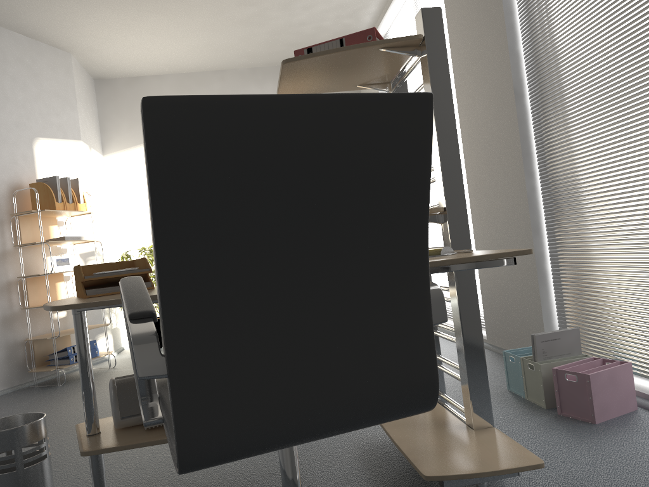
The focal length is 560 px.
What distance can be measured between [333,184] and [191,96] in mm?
266

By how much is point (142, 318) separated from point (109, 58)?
18.0 feet

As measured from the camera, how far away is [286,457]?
3.84ft

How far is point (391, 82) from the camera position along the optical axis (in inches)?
92.8

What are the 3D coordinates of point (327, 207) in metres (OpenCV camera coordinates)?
(0.01, -0.06, 0.94)

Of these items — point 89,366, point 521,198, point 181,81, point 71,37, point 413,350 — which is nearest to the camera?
point 413,350

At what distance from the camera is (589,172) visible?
8.54 feet

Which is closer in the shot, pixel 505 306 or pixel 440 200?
pixel 440 200

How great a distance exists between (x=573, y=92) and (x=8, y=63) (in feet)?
14.6

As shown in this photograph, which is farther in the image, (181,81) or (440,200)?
(181,81)

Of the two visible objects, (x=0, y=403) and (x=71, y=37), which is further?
(x=71, y=37)

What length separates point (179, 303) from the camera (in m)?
0.88

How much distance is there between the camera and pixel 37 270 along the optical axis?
15.7 ft

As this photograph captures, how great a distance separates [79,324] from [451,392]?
1.82 metres

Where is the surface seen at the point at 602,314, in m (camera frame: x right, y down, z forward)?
(1.30, 0.33, 2.63)

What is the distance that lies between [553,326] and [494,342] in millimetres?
699

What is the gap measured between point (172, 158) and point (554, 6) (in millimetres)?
2543

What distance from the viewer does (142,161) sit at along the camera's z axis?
20.7 ft

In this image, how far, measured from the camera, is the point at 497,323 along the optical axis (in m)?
3.63

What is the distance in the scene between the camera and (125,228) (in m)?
6.25

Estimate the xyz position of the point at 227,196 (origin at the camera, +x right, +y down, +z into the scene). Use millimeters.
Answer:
(-151, -73, 872)

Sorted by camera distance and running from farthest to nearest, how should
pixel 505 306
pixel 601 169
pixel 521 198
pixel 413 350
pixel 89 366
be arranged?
1. pixel 505 306
2. pixel 521 198
3. pixel 601 169
4. pixel 89 366
5. pixel 413 350

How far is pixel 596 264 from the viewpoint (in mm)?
2630
